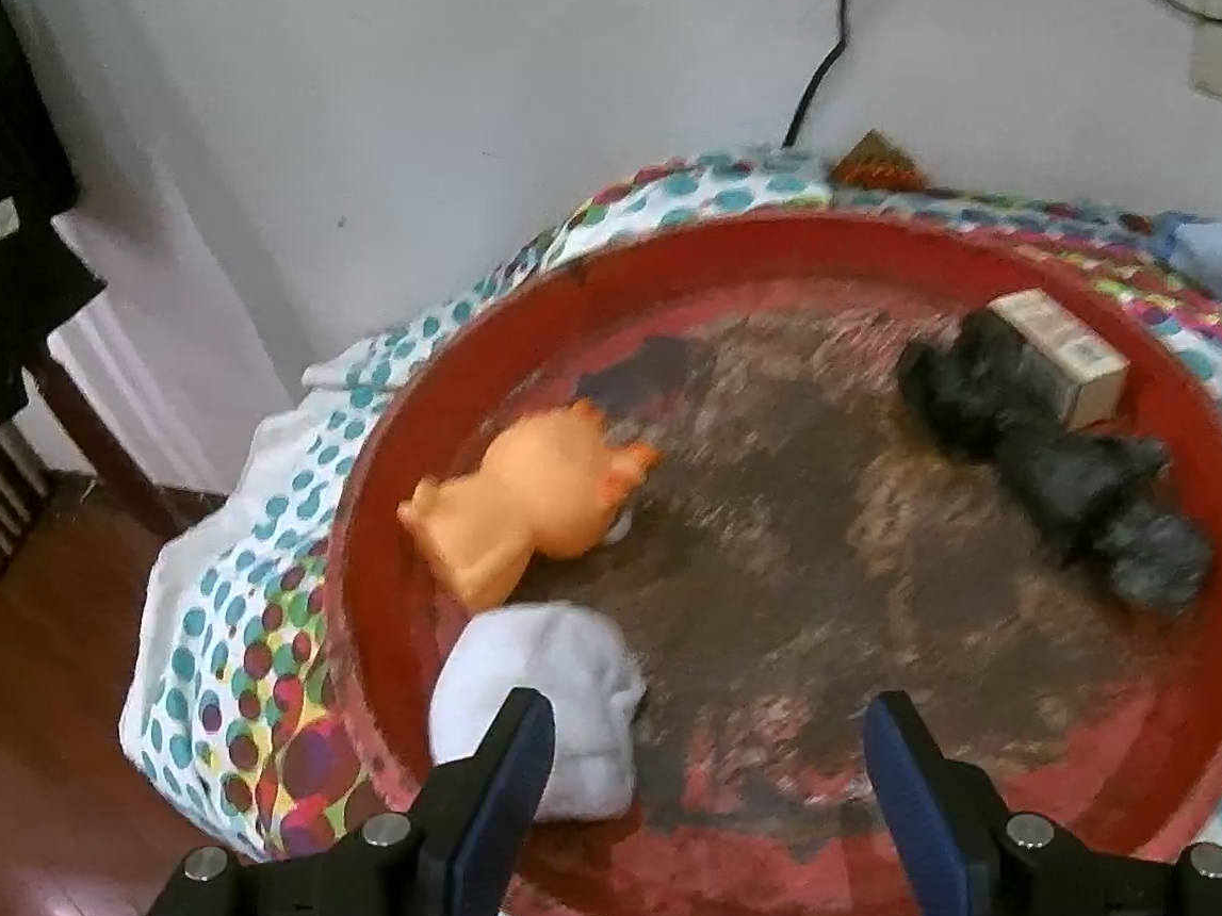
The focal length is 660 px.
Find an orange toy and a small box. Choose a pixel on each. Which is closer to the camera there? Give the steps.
Orange toy: pixel (549, 488), depth ≈ 19.6 cm
Small box: pixel (1070, 367), depth ≈ 22.1 cm
Compare the depths: 19.6 < 22.1
Closer to the camera: orange toy
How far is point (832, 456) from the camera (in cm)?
24.3
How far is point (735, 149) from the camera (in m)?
0.408
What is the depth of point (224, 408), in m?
0.838
